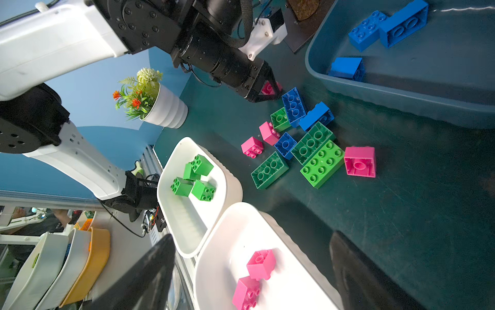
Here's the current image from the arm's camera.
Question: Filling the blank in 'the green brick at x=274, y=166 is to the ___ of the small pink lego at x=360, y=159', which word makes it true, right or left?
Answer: left

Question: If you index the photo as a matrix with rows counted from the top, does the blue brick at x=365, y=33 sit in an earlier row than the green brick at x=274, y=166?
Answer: yes

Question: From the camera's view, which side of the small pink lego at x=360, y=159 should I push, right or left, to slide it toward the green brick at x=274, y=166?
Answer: right

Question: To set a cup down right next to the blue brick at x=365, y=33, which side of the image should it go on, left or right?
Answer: right

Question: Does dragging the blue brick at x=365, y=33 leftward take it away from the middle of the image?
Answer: no

